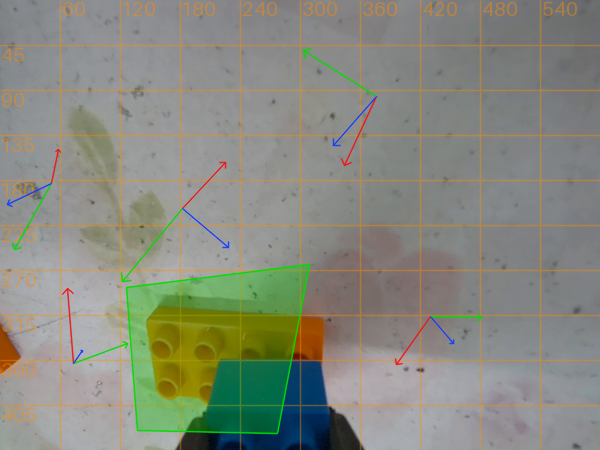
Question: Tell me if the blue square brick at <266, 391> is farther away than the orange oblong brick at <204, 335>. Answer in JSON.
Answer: {"value": false}

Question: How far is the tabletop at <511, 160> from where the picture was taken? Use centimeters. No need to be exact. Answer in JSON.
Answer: {"value_cm": 10}

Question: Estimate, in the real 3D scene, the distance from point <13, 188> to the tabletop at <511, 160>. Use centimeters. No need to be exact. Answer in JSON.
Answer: {"value_cm": 17}

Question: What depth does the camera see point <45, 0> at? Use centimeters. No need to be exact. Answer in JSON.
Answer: {"value_cm": 10}

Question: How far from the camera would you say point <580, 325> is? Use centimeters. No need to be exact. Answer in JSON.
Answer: {"value_cm": 11}

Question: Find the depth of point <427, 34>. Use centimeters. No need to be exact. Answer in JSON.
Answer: {"value_cm": 9}

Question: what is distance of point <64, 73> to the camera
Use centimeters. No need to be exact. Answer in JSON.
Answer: {"value_cm": 10}

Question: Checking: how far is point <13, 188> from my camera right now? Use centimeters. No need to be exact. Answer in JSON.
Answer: {"value_cm": 11}

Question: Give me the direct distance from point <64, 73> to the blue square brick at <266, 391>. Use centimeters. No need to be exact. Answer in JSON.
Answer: {"value_cm": 11}

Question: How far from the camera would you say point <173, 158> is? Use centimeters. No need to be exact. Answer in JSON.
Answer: {"value_cm": 11}

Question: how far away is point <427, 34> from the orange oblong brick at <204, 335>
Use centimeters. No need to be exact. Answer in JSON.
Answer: {"value_cm": 11}

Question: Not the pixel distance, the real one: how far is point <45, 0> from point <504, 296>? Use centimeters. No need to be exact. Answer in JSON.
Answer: {"value_cm": 17}

